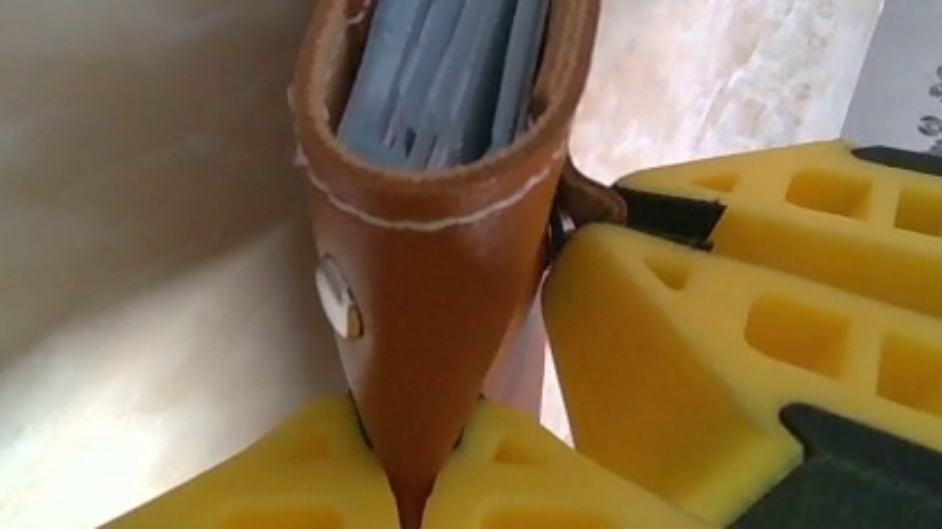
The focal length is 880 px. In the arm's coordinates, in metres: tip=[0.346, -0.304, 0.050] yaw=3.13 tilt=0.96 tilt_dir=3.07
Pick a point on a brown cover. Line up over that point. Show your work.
Brown cover: at (436, 253)
Spot straight below the gripper: (192, 335)
Offset right in the image ≈ -0.004 m
Offset up in the image ≈ 0.032 m
Image right, in the arm's axes = (cos(yaw), sin(yaw)) = (cos(3.13), sin(3.13)) = (-1.000, 0.012)
Image up, in the arm's axes = (-sin(yaw), cos(yaw)) = (-0.012, -1.000)
Move = offset right × image right + offset up × image up = -0.004 × (-1.000, 0.012) + 0.032 × (-0.012, -1.000) = (0.004, -0.032) m
New position = tip + move = (0.346, -0.304) + (0.004, -0.032) = (0.350, -0.336) m
Distance to move = √(0.004² + (-0.032)²) = 0.032 m
Lined up before moving (within 0.02 m)? 0.032 ≥ 0.02, so no
